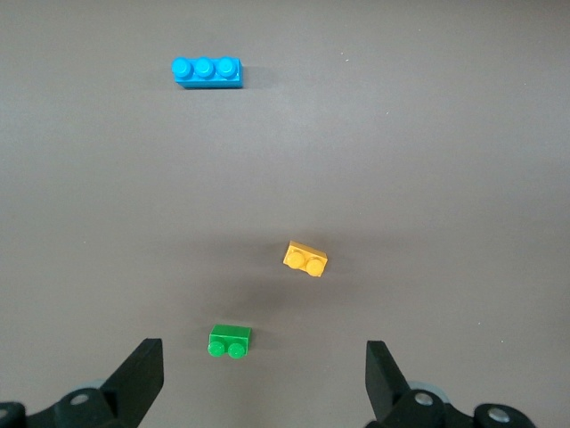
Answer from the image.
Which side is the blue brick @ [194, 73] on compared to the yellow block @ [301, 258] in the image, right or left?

left

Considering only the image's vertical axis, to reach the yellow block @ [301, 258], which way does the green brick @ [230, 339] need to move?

up

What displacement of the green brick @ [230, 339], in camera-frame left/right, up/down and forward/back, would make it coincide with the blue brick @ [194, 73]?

4.1 centimetres to the left / 39.7 centimetres up / 6.0 centimetres back

